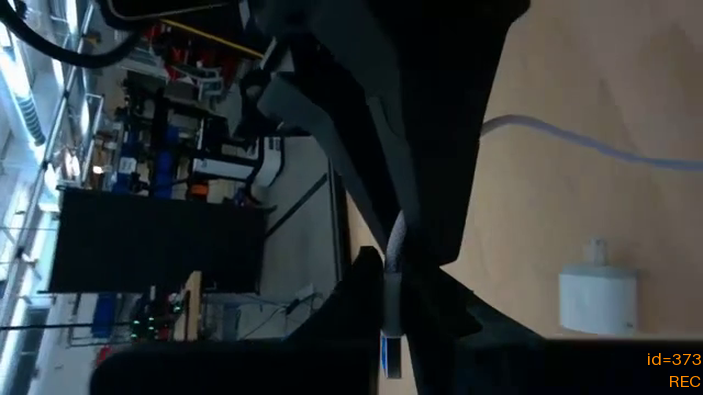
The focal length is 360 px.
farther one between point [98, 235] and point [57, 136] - point [57, 136]
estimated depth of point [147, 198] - 2.8m
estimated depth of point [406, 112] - 0.1m
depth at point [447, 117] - 0.1m
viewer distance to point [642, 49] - 0.2m
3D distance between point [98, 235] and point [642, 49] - 3.1m
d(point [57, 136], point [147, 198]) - 2.1m
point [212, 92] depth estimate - 4.0m
